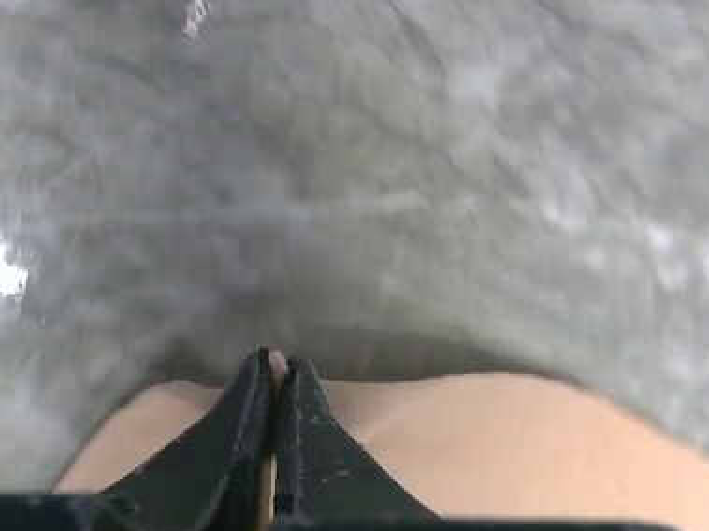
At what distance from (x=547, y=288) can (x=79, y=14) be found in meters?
0.13

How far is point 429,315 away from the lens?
0.19 meters

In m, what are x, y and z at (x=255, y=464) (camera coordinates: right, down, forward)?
(-0.013, 0.025, 0.091)

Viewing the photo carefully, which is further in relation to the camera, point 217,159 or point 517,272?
point 517,272

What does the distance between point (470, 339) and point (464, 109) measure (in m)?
0.06

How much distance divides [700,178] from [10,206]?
170 millimetres

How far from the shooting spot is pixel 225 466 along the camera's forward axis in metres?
0.09

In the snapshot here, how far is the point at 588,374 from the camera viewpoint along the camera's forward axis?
0.21 m

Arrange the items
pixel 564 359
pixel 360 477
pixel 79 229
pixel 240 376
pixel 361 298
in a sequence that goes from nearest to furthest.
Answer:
pixel 360 477, pixel 240 376, pixel 79 229, pixel 361 298, pixel 564 359

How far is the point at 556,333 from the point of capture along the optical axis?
202 millimetres

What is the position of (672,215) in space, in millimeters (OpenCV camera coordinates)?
(84, -13, 200)

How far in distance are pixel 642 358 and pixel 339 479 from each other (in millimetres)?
155

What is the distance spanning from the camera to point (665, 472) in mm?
236

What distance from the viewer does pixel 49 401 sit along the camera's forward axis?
16.5 centimetres

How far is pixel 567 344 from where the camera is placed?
0.20 meters

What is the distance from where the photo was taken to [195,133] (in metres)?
0.15

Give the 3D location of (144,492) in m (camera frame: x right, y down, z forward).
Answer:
(-0.023, 0.025, 0.078)

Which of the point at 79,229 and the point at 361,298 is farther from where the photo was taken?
the point at 361,298

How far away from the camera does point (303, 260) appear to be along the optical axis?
0.17m

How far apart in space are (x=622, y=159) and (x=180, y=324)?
0.383 feet

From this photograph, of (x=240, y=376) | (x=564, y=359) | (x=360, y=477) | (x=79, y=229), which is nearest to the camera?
(x=360, y=477)
